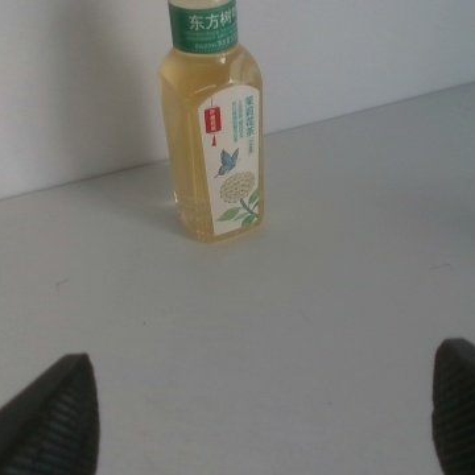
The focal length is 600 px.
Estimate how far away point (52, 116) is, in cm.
48.2
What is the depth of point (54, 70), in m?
0.457
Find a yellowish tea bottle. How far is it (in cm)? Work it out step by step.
Pixel: (210, 73)
Edge pixels: (164, 121), (261, 119)
Size in pixels = √((261 - 164)² + (121 - 119)²) = 97 px
Actual size ≈ 6.5 cm
Depth = focal length · actual size / size in pixels = 600 · 6.5 / 97 = 40.2 cm
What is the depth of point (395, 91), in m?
0.592
